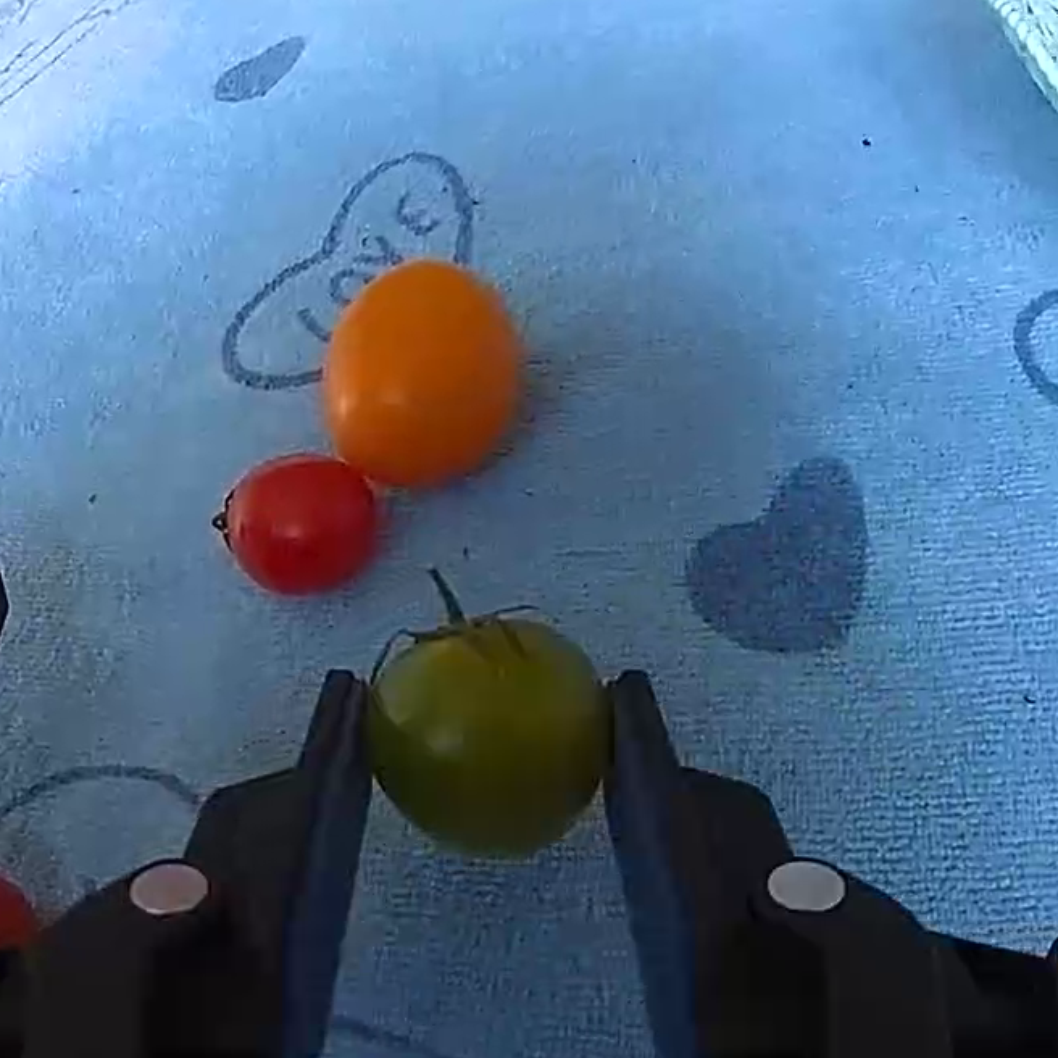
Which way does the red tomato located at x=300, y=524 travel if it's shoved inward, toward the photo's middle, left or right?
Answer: right
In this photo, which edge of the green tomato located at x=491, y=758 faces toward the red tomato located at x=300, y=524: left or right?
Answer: left
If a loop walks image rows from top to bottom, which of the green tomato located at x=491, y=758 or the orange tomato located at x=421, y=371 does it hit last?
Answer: the green tomato
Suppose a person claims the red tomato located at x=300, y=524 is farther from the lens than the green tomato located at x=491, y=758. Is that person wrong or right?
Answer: right
